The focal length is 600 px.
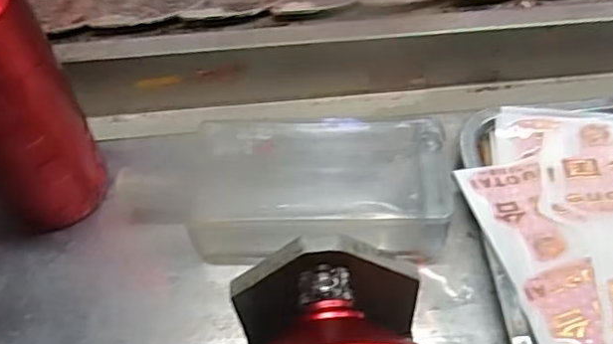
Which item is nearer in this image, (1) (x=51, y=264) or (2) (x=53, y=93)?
(2) (x=53, y=93)

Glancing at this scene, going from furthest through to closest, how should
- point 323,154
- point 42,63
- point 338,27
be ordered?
point 338,27 → point 323,154 → point 42,63

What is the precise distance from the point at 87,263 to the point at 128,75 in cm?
16.1

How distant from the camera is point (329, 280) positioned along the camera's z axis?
277 mm

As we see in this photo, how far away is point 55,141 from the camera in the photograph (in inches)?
15.42

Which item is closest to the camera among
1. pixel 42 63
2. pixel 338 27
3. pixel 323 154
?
pixel 42 63

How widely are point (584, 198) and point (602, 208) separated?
1.4 centimetres

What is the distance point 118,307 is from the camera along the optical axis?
1.335ft

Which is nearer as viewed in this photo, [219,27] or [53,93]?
[53,93]

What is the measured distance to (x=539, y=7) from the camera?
511 mm

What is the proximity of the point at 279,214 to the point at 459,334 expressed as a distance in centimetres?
13.9

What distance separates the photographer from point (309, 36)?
1.647 feet

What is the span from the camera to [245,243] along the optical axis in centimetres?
38.7

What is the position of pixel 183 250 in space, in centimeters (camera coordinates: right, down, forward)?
(-8.6, 5.5, 42.3)

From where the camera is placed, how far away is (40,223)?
1.446 ft

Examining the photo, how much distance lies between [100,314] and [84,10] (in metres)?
0.285

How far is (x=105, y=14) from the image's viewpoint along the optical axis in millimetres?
539

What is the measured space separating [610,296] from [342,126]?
0.210 metres

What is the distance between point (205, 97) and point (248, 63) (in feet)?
0.166

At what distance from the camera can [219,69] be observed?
19.61 inches

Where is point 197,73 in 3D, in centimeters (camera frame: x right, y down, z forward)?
(-8.9, -8.1, 49.8)

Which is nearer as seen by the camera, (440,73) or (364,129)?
(364,129)

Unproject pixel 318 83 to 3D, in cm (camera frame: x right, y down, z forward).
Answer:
(1.1, -7.9, 53.2)
